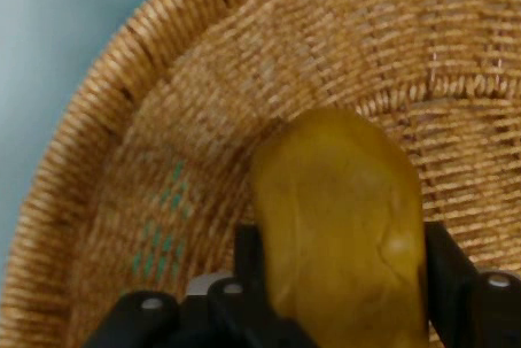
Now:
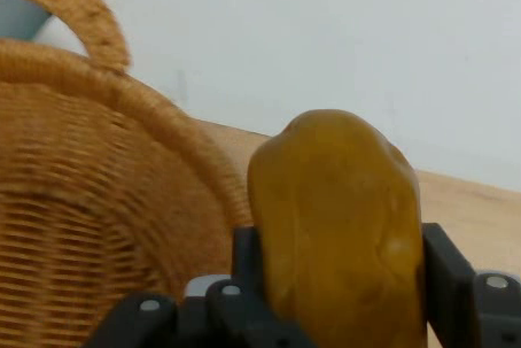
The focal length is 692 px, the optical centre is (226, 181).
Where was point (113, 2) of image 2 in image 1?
out of view
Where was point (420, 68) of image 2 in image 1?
out of view
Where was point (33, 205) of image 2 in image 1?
[424, 114]
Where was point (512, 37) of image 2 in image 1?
out of view
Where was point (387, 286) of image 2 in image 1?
moved
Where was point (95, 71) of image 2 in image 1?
out of view
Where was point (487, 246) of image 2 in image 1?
out of view
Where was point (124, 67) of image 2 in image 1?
out of view
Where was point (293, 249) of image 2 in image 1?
moved
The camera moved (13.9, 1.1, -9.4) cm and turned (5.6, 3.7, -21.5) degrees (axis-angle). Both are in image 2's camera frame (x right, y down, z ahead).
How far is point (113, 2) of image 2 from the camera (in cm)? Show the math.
In image 1: out of view, so can't triangulate
Depth ≈ 37.5 cm
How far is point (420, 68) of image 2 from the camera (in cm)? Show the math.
In image 1: out of view, so can't triangulate
Depth ≈ 36.3 cm
